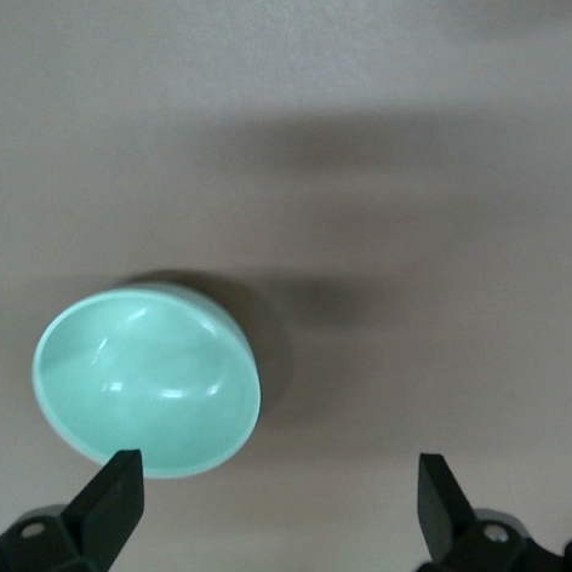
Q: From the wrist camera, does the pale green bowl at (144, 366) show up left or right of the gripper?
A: Left
